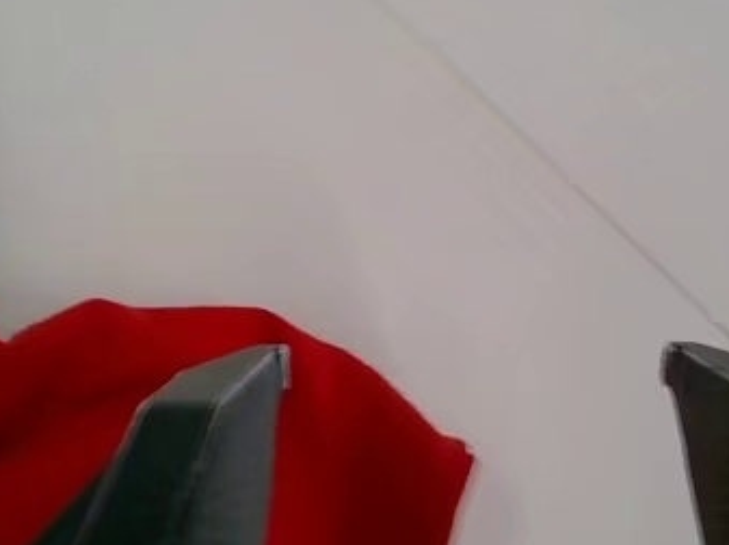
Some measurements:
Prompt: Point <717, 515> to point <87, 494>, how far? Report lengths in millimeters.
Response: About 61 mm.

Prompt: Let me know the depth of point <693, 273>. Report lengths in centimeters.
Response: I'd say 19.8 cm.

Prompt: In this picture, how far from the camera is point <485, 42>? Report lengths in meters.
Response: That's 0.215 m.

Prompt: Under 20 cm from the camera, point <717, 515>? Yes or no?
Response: Yes.

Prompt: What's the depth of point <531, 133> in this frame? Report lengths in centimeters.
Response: Point <531, 133> sits about 20.5 cm away.

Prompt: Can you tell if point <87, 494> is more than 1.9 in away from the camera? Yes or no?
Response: Yes.

